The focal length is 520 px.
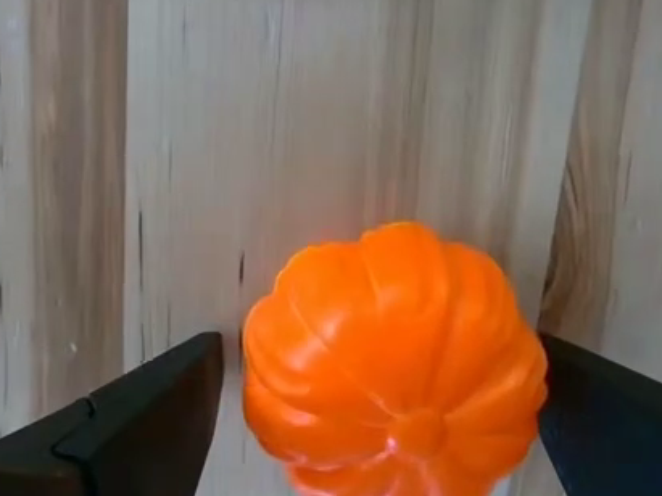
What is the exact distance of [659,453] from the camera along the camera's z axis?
0.068 meters

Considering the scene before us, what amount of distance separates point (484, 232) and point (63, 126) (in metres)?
0.087

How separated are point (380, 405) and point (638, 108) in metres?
0.082

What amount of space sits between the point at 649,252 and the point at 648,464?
0.189ft

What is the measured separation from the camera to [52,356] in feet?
0.358

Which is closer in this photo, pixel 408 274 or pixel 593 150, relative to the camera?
pixel 408 274

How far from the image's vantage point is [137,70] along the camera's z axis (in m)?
0.102

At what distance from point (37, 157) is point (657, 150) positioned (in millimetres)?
126

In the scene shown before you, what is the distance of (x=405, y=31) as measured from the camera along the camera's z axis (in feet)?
0.338

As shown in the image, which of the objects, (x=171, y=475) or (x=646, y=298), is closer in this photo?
(x=171, y=475)

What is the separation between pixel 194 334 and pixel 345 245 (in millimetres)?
41

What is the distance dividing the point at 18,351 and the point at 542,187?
0.115 meters

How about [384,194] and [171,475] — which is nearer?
[171,475]

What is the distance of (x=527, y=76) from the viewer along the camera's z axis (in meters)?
0.105

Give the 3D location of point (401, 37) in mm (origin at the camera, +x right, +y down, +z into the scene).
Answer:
(14, -41, 103)

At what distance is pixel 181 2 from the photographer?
0.329 feet

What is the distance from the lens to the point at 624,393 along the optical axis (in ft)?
0.248

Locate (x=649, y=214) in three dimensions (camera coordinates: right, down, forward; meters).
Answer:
(0.069, -0.007, 0.111)

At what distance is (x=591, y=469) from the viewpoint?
0.269 ft

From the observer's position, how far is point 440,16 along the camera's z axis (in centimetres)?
10.3

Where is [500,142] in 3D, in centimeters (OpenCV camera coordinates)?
(3.5, -2.1, 10.7)
